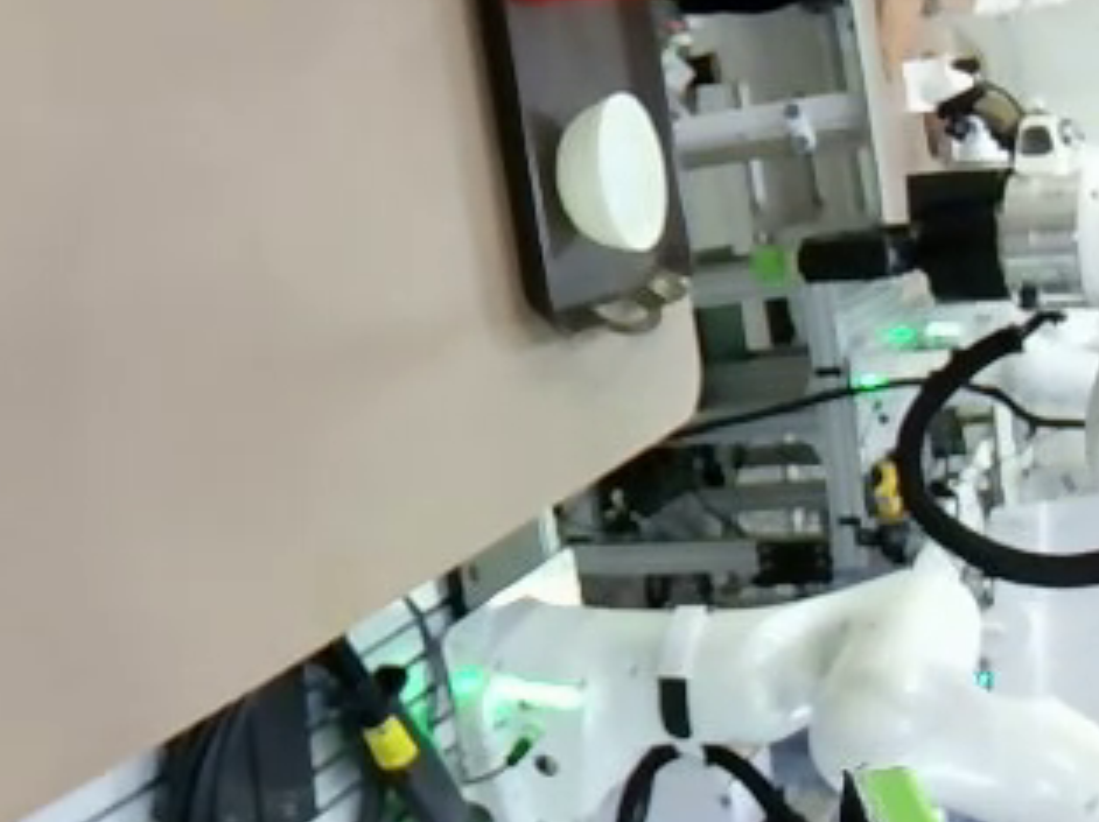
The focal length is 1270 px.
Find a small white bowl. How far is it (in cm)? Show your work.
Position in the image: (607, 155)
Edges: (612, 96), (612, 246)
Apparent span = 246 - 96 = 150 px
Real span ≈ 10.6 cm
Distance = focal length · real span / apparent span = 1270 · 10.6 / 150 = 89.7 cm
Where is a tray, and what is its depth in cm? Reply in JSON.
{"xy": [561, 57], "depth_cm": 94.0}
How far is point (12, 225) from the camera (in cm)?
49.2
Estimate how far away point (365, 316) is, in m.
0.70
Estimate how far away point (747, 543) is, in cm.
262.0
